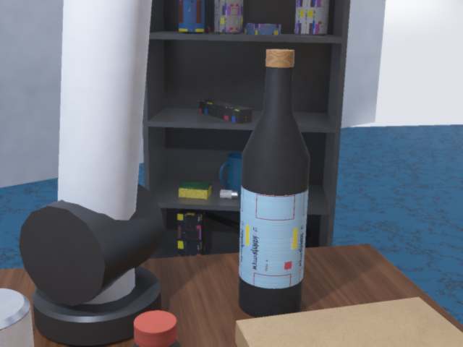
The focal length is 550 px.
Given the bottle at column 273, row 200 and the surface at column 247, row 51, return the one farther from the camera.
A. the surface at column 247, row 51
B. the bottle at column 273, row 200
A.
Checking: how far is the surface at column 66, row 208 from my camera right now?
A. 55 centimetres
B. 114 centimetres
C. 237 centimetres
D. 492 centimetres
A.
Estimate the camera's range to the surface at column 53, row 340.
A. 190 centimetres
B. 345 centimetres
C. 58 centimetres
D. 105 centimetres
C.
Work out which of the surface at column 299, row 152 and the surface at column 169, row 167 is closer to the camera.
A. the surface at column 299, row 152
B. the surface at column 169, row 167
A.
Guess how far the surface at column 213, row 2 is from the lens.
A. 165 centimetres
B. 338 centimetres
C. 81 centimetres
A.
